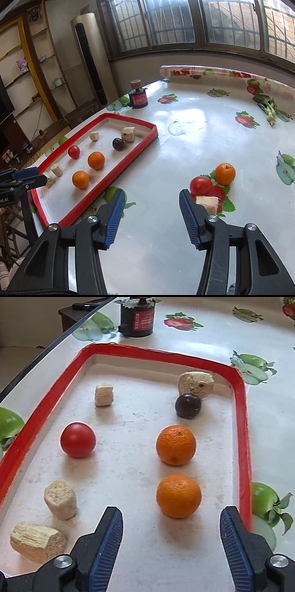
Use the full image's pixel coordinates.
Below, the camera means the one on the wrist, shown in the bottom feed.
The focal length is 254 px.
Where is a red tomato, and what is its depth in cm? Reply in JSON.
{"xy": [77, 440], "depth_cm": 21.3}
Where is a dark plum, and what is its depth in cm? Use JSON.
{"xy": [188, 406], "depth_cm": 26.4}
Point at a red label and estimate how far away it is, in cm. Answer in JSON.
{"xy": [137, 318], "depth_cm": 36.5}
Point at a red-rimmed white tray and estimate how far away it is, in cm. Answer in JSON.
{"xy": [244, 433], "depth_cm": 24.3}
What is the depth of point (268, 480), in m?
0.242
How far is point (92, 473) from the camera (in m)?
0.220
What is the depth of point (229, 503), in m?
0.218
